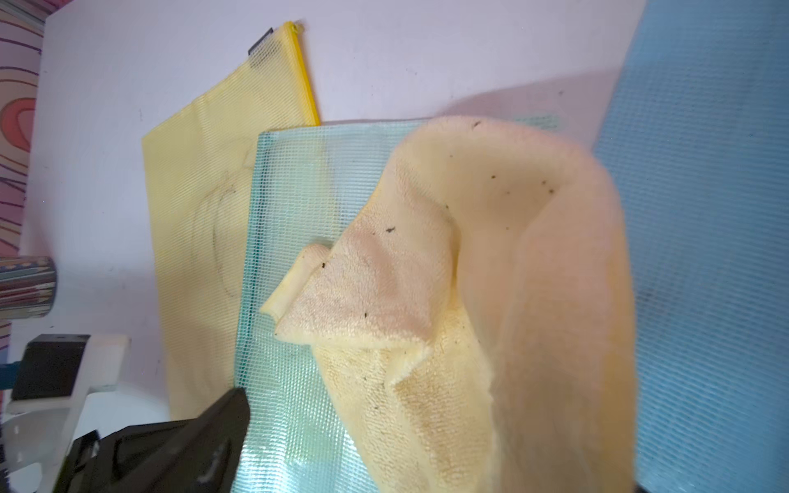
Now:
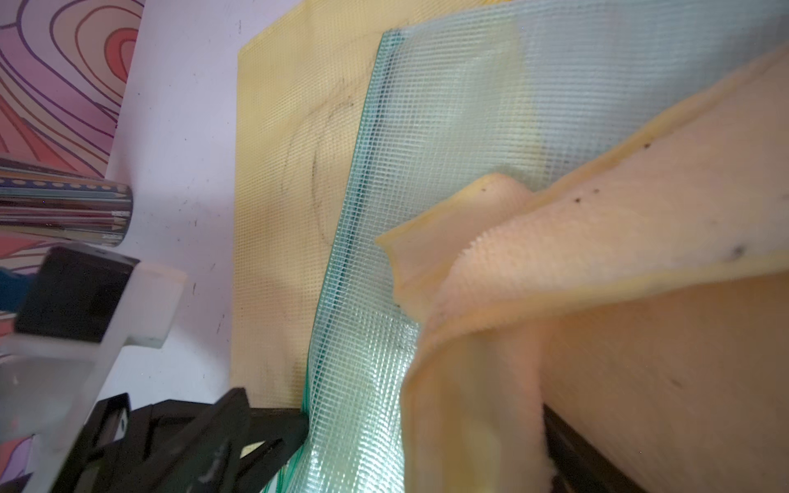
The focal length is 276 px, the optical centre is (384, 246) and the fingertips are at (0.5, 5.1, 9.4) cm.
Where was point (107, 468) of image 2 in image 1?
[87, 477]
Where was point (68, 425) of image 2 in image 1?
[56, 454]
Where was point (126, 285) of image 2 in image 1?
[82, 355]
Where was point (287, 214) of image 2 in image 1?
[198, 275]
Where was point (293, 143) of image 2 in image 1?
[196, 219]
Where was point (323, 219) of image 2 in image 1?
[225, 277]
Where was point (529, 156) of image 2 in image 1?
[336, 232]
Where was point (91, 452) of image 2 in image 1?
[75, 468]
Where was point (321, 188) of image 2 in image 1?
[221, 254]
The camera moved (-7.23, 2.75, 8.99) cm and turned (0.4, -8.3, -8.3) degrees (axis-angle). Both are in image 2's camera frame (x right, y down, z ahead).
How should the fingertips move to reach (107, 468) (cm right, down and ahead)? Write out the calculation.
In image 1: (87, 477)
Lens distortion: small, but non-square pixels can throw off triangulation
Depth by eye ≈ 11.2 cm
Right of the camera ≈ -11.2 cm
Down from the camera ≈ 8.4 cm
From the fingertips = (right, down, depth) - fingertips = (-11.2, 8.4, 11.2) - (0.5, 5.1, 9.4) = (-11.7, 3.3, 1.8) cm
Would the fingertips close on that exact spot? no
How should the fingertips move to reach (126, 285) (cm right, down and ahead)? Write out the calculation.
In image 1: (82, 355)
Lens distortion: small, but non-square pixels can throw off triangulation
Depth by eye ≈ 11.8 cm
Right of the camera = (x - centre x) × depth / focal length = (126 - 384) × 11.8 / 276 = -11.0 cm
Down from the camera = (y - centre y) × depth / focal length = (285 - 246) × 11.8 / 276 = 1.7 cm
From the fingertips = (right, down, depth) - fingertips = (-11.0, 1.7, 11.8) - (0.5, 5.1, 9.4) = (-11.5, -3.4, 2.4) cm
Would the fingertips close on that exact spot? no
